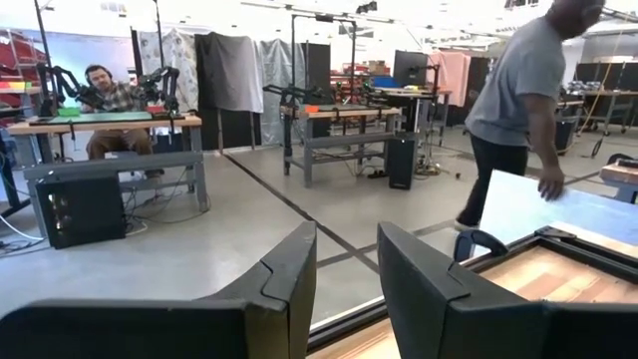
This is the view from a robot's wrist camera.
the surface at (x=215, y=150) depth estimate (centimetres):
513.9
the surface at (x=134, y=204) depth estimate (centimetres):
317.8
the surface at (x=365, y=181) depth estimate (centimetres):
400.1
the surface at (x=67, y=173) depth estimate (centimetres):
235.1
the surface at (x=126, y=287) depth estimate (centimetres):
197.3
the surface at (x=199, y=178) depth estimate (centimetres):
304.2
